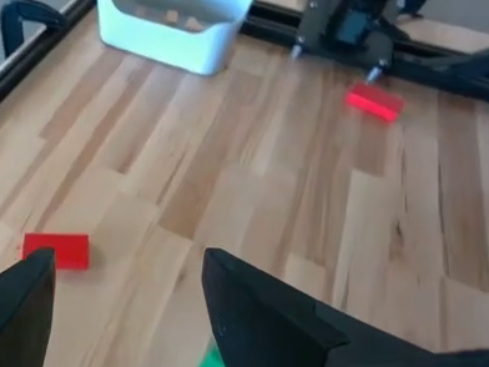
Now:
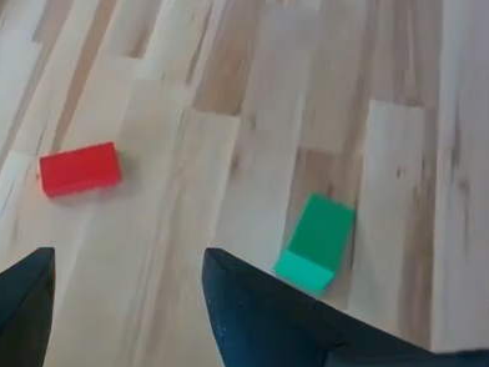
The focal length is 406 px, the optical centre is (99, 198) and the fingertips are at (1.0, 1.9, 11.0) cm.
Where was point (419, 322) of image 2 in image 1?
out of view
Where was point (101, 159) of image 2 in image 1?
[75, 247]
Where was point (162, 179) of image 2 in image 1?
[122, 277]
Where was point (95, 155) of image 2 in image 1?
[71, 242]
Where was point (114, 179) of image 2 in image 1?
[82, 266]
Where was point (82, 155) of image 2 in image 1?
[61, 240]
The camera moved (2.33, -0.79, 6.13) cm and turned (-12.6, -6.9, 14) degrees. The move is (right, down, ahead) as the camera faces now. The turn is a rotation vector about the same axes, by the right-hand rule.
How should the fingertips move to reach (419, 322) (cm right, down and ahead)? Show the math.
Same point in image 1: out of view, so can't triangulate
Depth by eye ≈ 24.0 cm
Right of the camera ≈ 19.3 cm
Down from the camera ≈ 7.5 cm
Offset = (right, down, depth) − fingertips = (19.3, 7.5, 24.0) − (1.0, 1.9, 11.0) = (18.3, 5.6, 13.0) cm
Between the fingers? no
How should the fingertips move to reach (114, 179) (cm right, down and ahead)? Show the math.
Same point in image 1: (82, 266)
Lens distortion: small
Corrected for the turn = (82, 266) rotated by (12.6, 6.9, -14) degrees = (137, 173)
Disparity in x = 137 − 114 = 23 px
Pixels from centre = 137 − 99 = 38 px
Depth = (focal length × move right − pixels from centre × move ahead) / disparity = (406 × 2.33 − 38 × 6.13) / 23 = (945.98 − 232.94) / 23 = 713.04 / 23 = 31.0 cm
Right of the camera = (x − centre x) × depth / focal length = (114 − 99) × 31.0 / 406 = 1.1 cm
Down from the camera = (y − centre y) × depth / focal length = (179 − 198) × 31.0 / 406 = -1.5 cm
Offset = (right, down, depth) − fingertips = (1.1, -1.5, 31.0) − (1.0, 1.9, 11.0) = (0.1, -3.4, 20.0) cm
Between the fingers? no
